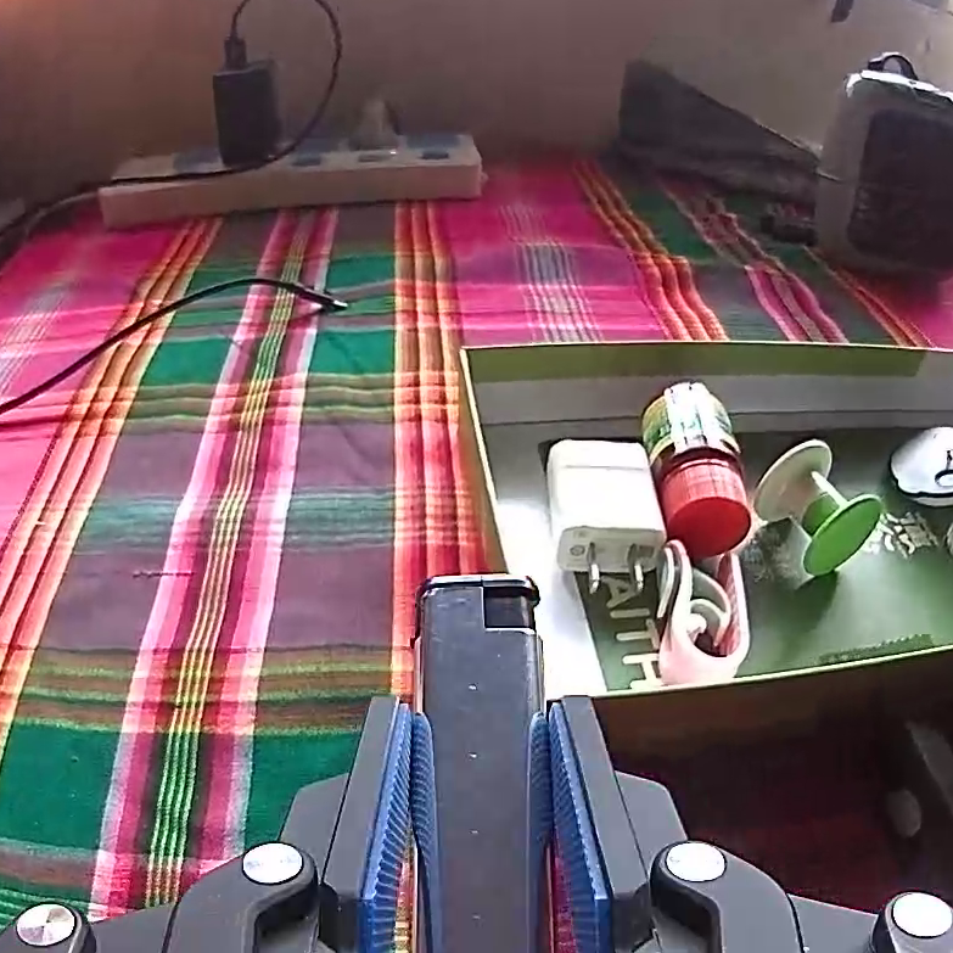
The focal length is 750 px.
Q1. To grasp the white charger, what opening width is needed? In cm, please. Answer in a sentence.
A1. A gripper closing on the white charger needs an opening of about 3.4 cm.

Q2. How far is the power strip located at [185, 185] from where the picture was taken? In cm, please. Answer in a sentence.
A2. Along the camera's viewing axis, the power strip located at [185, 185] is 42.7 cm out.

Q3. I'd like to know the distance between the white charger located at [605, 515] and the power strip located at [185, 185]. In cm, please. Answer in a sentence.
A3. The distance from the white charger located at [605, 515] to the power strip located at [185, 185] is 37.6 cm.

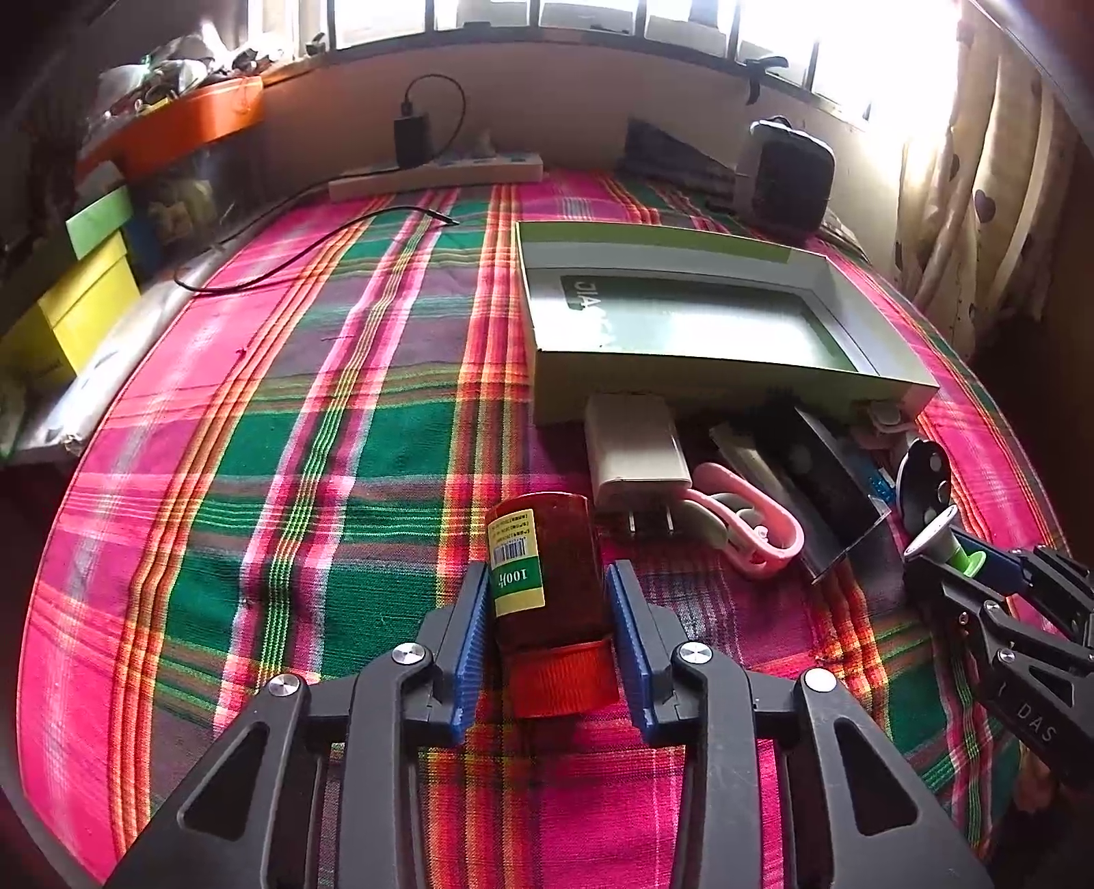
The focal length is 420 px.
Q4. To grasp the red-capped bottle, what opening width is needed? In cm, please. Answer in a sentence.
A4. A gripper closing on the red-capped bottle needs an opening of about 2.9 cm.

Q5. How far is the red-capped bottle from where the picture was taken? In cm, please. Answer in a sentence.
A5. Along the camera's viewing axis, the red-capped bottle is 9.7 cm out.

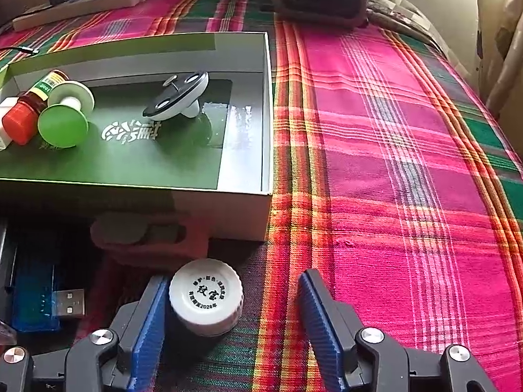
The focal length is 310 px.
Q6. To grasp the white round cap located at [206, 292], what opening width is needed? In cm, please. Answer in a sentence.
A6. A gripper closing on the white round cap located at [206, 292] needs an opening of about 2.7 cm.

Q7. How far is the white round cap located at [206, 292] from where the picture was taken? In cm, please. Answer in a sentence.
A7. Along the camera's viewing axis, the white round cap located at [206, 292] is 10.8 cm out.

